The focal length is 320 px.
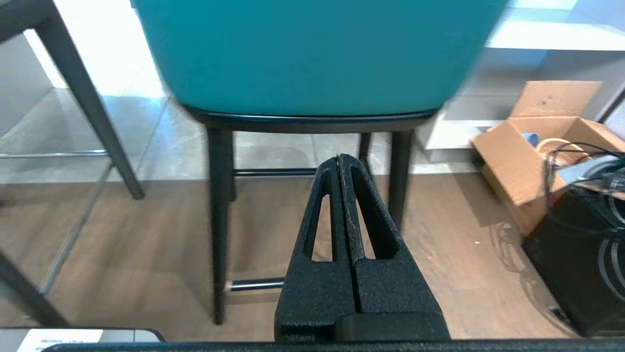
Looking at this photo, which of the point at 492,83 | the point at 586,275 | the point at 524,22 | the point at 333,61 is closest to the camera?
the point at 333,61

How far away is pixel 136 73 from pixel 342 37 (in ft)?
5.077

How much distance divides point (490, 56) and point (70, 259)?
5.023ft

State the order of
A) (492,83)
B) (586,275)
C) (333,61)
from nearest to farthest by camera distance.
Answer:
1. (333,61)
2. (586,275)
3. (492,83)

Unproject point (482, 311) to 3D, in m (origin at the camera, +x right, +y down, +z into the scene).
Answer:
(0.419, 0.334, 0.772)

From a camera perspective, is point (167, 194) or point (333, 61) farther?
point (167, 194)

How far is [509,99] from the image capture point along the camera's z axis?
4.246ft

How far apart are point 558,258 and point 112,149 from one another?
3.836 ft

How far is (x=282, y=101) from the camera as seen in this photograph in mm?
332

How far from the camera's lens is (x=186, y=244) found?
85.4 cm

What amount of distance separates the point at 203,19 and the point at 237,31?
1.11 inches

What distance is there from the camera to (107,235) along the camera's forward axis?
85.5 centimetres

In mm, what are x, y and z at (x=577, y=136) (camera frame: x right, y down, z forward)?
(860, -129, 1013)

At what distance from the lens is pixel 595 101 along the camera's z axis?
3.405 ft

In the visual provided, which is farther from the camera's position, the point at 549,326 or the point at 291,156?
the point at 291,156

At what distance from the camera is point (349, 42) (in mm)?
284

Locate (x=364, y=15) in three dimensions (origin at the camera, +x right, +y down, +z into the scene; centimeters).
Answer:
(4.3, -13.5, 26.4)

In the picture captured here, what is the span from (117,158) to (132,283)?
322 mm

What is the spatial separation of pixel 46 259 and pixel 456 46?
100.6 centimetres

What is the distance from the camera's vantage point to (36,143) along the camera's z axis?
1.102m

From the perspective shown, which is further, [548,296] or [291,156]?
[291,156]

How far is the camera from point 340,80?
1.037 ft

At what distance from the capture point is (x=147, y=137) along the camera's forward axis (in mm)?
1168
